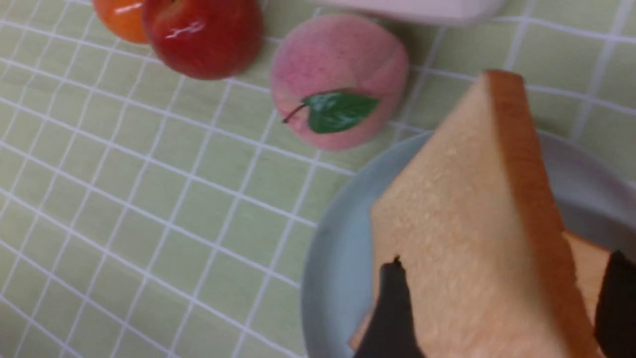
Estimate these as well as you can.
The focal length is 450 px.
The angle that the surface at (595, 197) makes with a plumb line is 61 deg.
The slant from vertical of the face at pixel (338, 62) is 58 deg.
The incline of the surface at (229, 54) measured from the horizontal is 88 deg.
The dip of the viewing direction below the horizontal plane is 61 deg.
